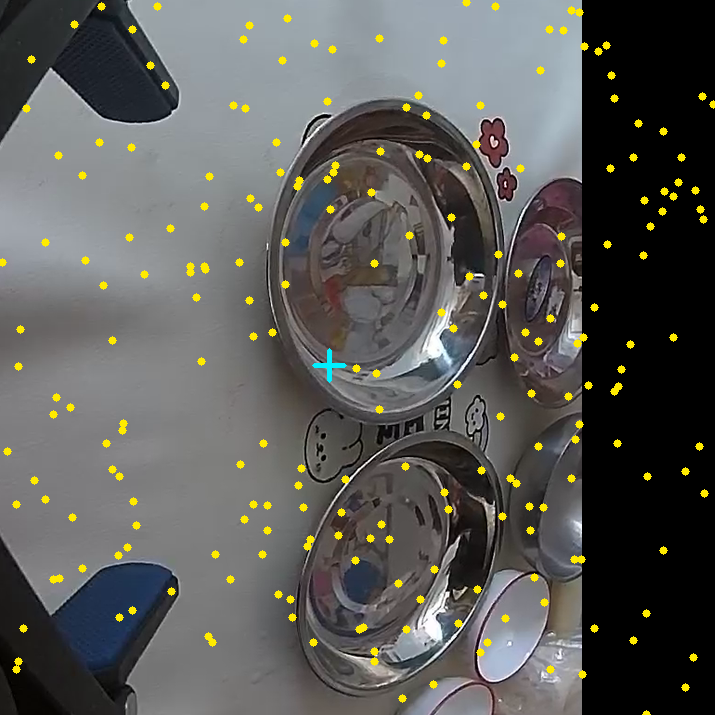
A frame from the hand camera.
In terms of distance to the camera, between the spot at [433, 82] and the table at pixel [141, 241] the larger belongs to the spot at [433, 82].
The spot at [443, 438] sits 39 cm from the camera.
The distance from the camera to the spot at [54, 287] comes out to 28 cm.
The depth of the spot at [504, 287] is 44 cm.
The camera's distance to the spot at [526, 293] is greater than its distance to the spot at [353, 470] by 9 cm.
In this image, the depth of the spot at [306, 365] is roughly 34 cm.
